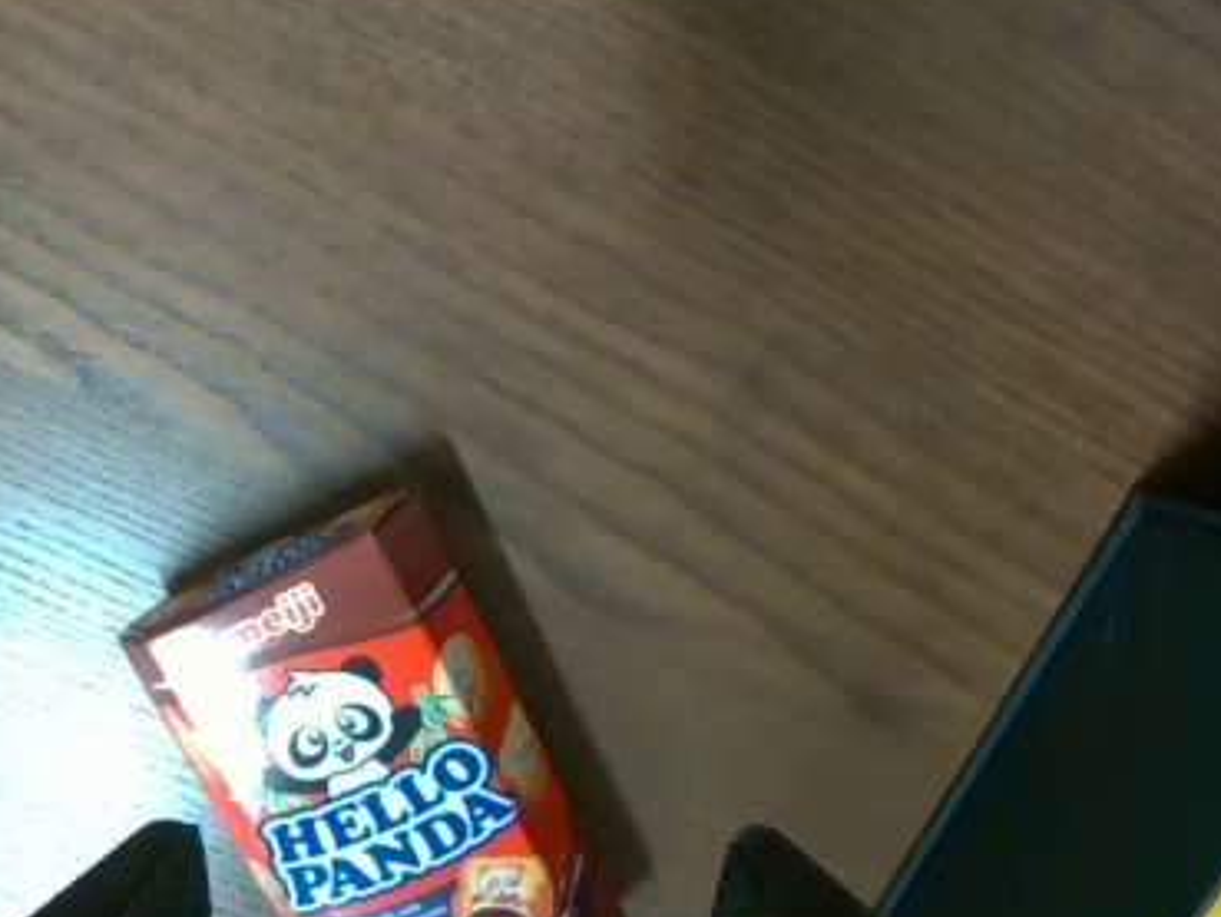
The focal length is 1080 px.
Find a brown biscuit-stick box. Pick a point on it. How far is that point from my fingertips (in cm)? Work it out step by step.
Where the fingertips would meet: at (443, 880), depth ≈ 9.5 cm
Brown biscuit-stick box: at (319, 660), depth ≈ 24.0 cm
Forward = object depth - fingertip depth = 24.0 - 9.5 = 14.5 cm
Right of the fingertips ≈ -2.9 cm
Down from the fingertips ≈ 0.2 cm
Straight-line distance = √(forward² + right² + down²) = √(14.5² + (-2.9)² + 0.2²) = 14.8 cm
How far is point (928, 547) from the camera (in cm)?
28.7
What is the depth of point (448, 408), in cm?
27.2
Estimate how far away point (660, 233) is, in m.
0.27
